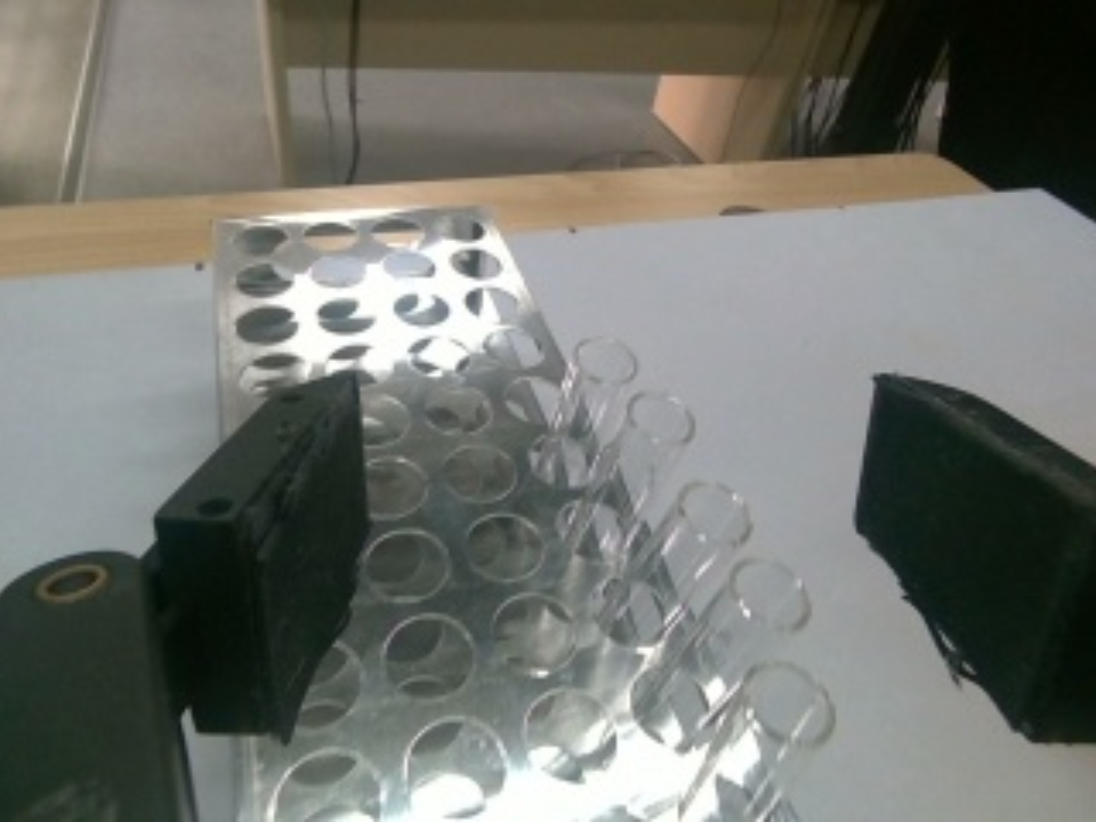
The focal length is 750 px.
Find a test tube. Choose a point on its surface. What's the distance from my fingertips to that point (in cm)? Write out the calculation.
Where the fingertips would meet: pixel (604, 424), depth: about 11.2 cm
Test tube: pixel (775, 714), depth: about 11.7 cm
Ahead = object depth - fingertip depth = 11.7 - 11.2 = 0.5 cm
Right of the fingertips: about 2.8 cm
Down from the fingertips: about 4.6 cm
Total distance = sqrt(ahead^2 + right^2 + down^2) = sqrt(0.5^2 + 2.8^2 + 4.6^2) = 5.4 cm
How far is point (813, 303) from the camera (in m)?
0.410
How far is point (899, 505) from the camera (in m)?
0.094
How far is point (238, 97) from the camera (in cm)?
204.2
